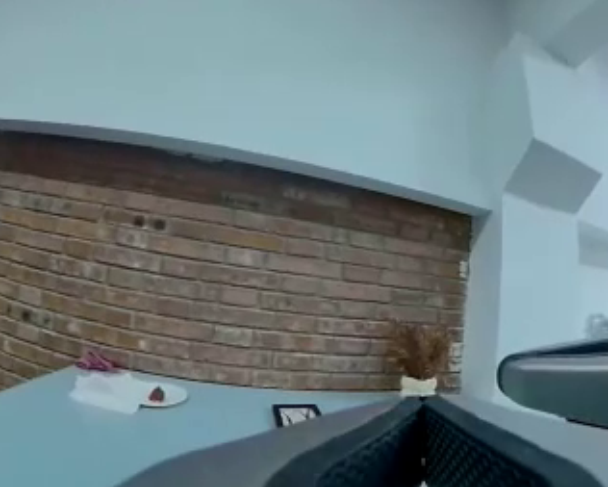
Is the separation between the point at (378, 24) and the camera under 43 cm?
no
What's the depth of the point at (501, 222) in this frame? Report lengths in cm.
roughly 81.4 cm
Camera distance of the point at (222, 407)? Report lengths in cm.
roughly 68.9 cm
